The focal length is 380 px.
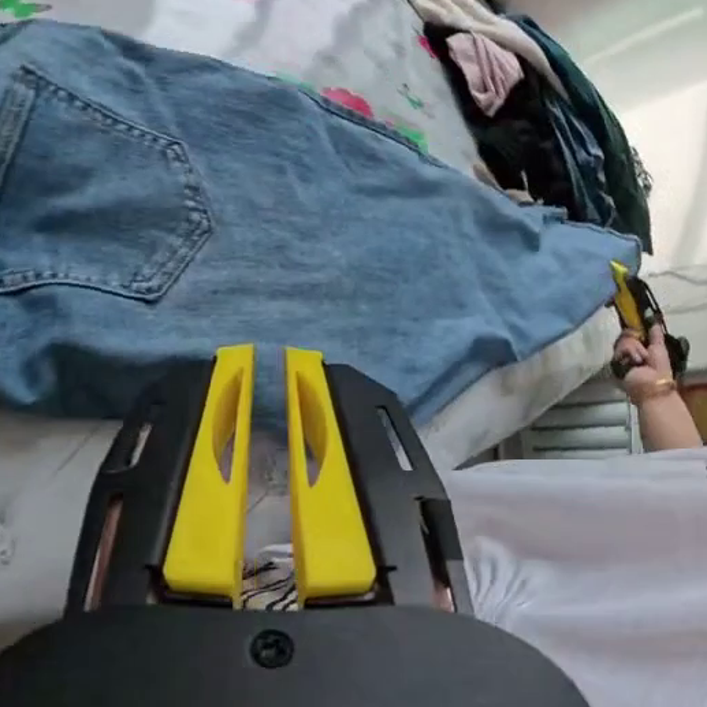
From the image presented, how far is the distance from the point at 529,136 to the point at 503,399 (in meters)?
0.618

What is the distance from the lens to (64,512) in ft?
0.623

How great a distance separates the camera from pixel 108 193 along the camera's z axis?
8.08 inches

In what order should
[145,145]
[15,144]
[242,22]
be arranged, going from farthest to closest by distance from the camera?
1. [242,22]
2. [145,145]
3. [15,144]

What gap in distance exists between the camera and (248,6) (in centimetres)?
38.8

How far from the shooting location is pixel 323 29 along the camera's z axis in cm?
48.9

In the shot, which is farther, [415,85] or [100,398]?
[415,85]

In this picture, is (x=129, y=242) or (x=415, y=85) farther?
(x=415, y=85)

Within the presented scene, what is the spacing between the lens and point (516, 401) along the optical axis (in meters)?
0.671

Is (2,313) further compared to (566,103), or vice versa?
(566,103)

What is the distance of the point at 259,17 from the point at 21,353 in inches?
20.53

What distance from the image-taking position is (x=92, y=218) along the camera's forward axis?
201 mm

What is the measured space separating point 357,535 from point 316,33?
2.183 ft

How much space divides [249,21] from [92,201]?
391 millimetres

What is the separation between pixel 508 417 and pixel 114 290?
0.630 m

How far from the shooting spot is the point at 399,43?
2.180 feet

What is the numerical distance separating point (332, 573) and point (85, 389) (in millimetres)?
221

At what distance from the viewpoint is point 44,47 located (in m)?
0.178

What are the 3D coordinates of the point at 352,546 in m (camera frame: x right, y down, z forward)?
(0.001, 0.037, 0.069)

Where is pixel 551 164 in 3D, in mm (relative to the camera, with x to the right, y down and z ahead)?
(497, -446, 821)

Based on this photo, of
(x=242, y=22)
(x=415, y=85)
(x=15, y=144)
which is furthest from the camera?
(x=415, y=85)

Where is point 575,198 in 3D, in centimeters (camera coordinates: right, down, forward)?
(57.2, -37.8, 85.9)

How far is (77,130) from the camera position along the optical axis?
0.192 meters
